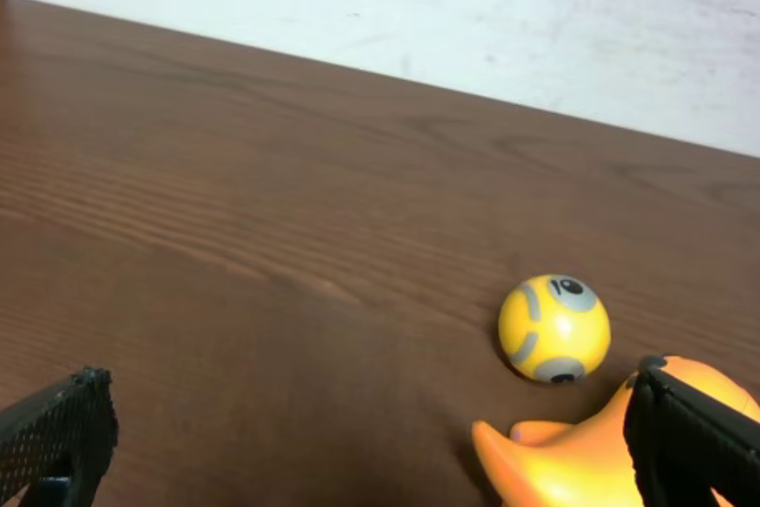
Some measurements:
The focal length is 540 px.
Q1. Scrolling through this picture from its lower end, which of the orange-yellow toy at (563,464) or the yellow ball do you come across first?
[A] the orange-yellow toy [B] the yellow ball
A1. A

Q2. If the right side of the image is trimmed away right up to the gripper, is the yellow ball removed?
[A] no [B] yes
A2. B

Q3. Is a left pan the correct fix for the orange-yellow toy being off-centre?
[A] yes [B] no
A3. B

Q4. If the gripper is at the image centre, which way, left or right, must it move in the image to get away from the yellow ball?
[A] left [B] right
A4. A

